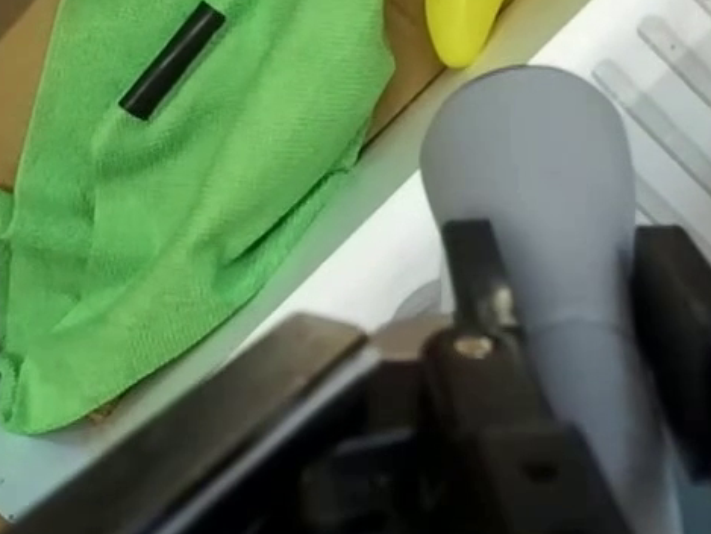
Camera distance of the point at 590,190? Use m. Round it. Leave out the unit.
0.18
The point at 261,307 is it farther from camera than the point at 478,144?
yes
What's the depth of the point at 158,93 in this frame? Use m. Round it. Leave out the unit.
0.41
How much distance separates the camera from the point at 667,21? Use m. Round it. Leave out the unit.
0.33
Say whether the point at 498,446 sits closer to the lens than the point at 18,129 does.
yes
